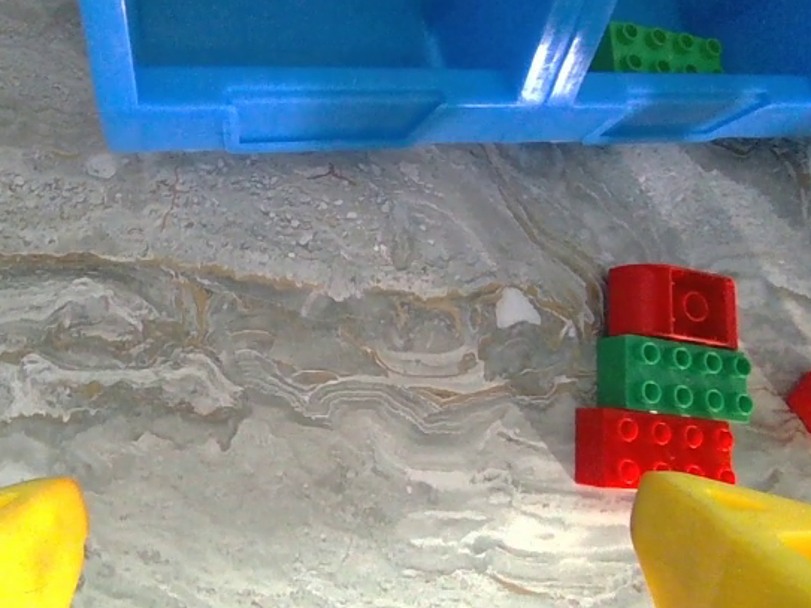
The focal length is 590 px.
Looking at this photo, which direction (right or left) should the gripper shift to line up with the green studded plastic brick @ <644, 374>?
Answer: Right.
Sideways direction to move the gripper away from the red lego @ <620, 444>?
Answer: Left.
